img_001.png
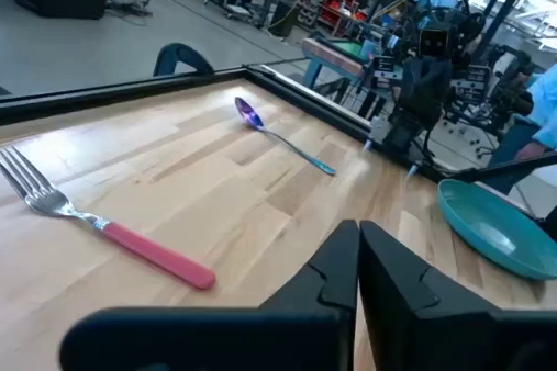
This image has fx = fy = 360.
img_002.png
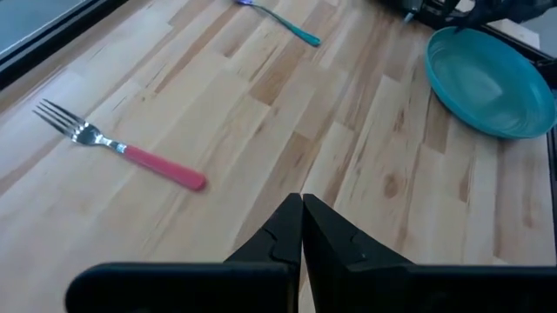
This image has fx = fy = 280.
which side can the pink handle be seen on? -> Left
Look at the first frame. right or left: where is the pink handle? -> Left
